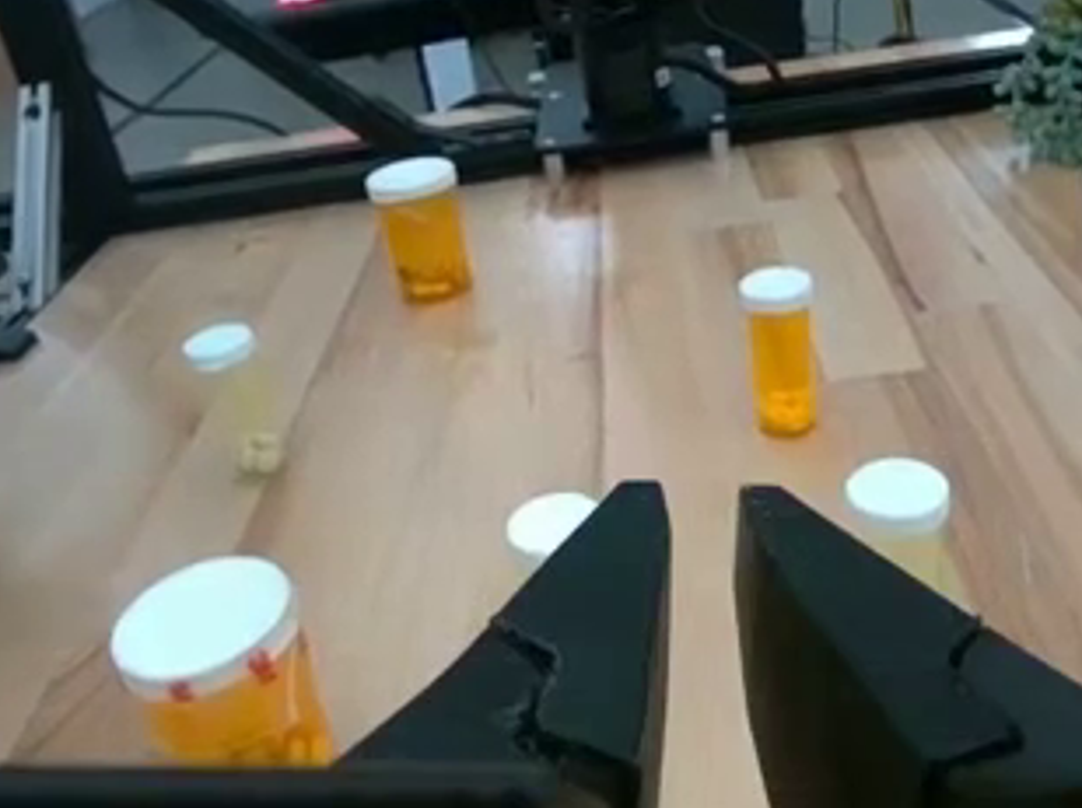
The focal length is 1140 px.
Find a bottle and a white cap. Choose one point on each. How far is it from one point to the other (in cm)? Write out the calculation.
Bottle: pixel (243, 424), depth ≈ 45.3 cm
White cap: pixel (204, 620), depth ≈ 27.9 cm
Difference in the image plane ≈ 5.8 cm
Depth difference = 45.3 − 27.9 = 17.4 cm
Straight-line distance = √(difference in the image plane² + depth difference²) = √(5.8² + 17.4²) = 18.3 cm
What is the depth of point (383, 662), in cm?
35.4
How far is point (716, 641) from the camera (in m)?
0.343
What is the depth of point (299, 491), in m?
0.449
